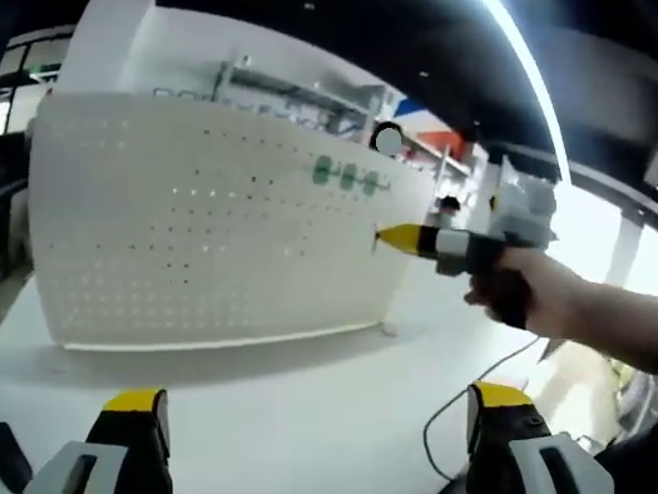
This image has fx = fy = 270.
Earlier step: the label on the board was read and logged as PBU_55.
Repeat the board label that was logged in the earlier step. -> The board label was logged as PBU_55.
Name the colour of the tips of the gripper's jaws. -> Yellow
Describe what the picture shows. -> A wide-angle view shows an upright white board with rows of holes on a white table, a person's hand at the right holding a yellow-tipped device towards it, and two gripper jaws along the bottom edge.
Compare pixel (420,92) with the smooth white tabletop at pixel (286,423): which one is closer to the camera? Answer in JSON. -> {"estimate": "smooth white tabletop at pixel (286,423)"}
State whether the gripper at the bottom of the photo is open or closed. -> The gripper is open, with its two jaws spread wide apart.
